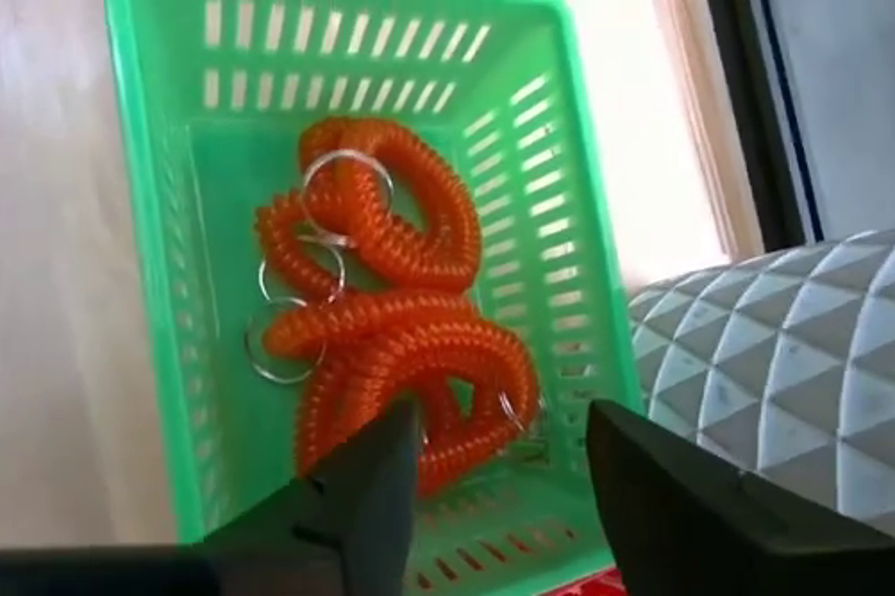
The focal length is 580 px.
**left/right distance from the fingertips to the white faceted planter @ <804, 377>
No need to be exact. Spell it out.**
Three inches right.

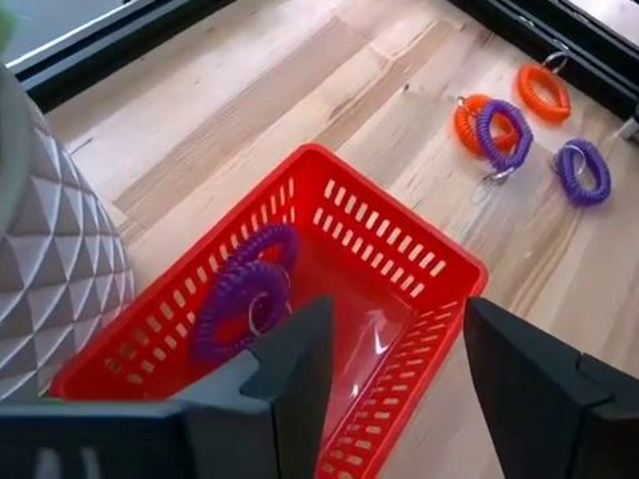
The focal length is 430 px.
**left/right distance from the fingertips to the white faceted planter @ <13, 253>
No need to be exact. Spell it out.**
Four inches left.

